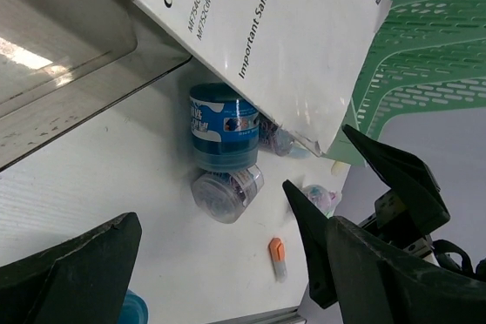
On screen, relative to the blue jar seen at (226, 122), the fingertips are lower.
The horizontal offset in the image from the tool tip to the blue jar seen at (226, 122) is 0.4 inches to the left.
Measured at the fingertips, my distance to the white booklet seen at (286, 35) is 7.4 inches.
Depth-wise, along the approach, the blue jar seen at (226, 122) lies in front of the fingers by 5.7 inches.
